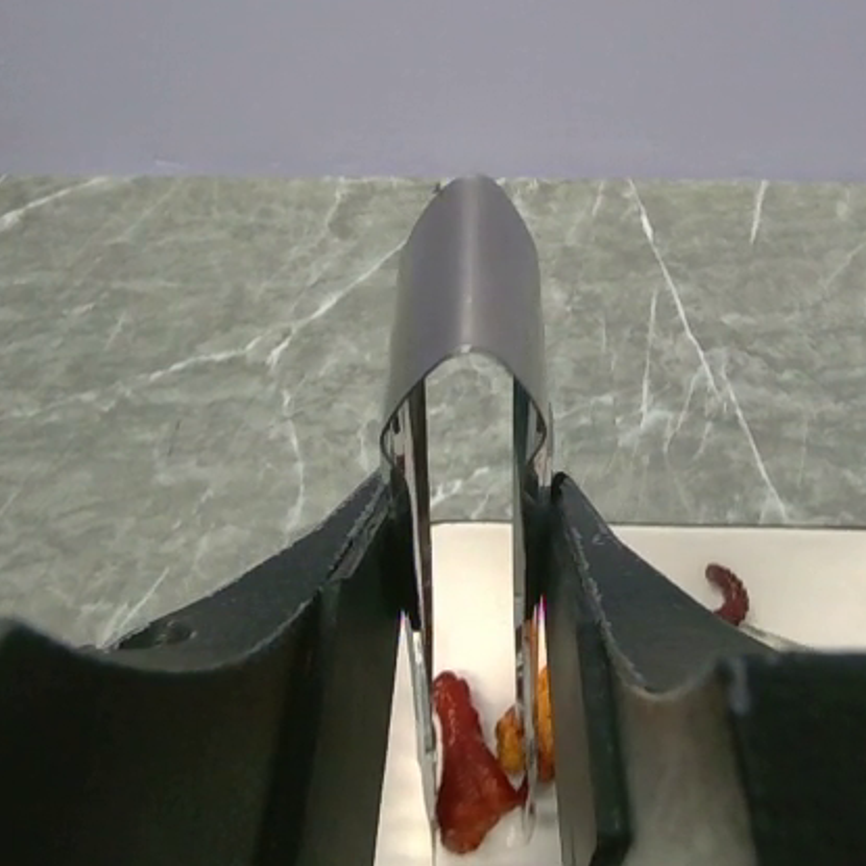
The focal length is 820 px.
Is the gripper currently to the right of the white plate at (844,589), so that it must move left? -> No.
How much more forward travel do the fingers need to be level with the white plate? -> Around 8.0 centimetres.
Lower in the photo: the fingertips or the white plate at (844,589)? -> The white plate at (844,589).
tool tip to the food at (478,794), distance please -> Around 18.9 centimetres.
